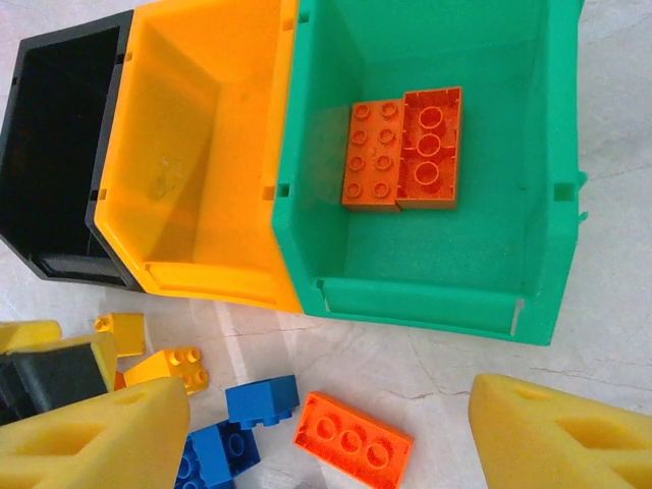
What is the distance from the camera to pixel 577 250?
203mm

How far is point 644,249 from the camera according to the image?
19.2 centimetres

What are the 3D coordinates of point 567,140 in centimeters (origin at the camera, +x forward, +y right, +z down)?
(14.3, 8.9, -3.8)

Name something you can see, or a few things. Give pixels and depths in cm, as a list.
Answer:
- yellow bin (183, 153): 28.3 cm
- bricks (352, 440): 22.5 cm
- green bin (418, 301): 18.9 cm

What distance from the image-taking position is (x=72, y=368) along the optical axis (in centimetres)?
22.0

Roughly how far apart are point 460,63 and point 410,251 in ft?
0.387

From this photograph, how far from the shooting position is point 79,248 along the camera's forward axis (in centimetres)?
34.3

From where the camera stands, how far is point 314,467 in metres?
0.240

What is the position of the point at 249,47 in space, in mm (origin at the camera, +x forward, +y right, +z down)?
(263, -48, -131)

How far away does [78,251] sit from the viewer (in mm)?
343

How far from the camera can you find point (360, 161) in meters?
0.233

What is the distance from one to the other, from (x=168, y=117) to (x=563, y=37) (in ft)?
0.752

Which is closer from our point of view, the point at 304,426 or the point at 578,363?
the point at 578,363

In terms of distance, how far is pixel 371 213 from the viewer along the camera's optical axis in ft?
0.806

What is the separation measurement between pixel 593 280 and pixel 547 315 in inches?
2.18

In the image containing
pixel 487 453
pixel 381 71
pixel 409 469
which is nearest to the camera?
pixel 487 453

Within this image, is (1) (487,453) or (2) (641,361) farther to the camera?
(2) (641,361)

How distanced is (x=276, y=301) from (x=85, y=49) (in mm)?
237
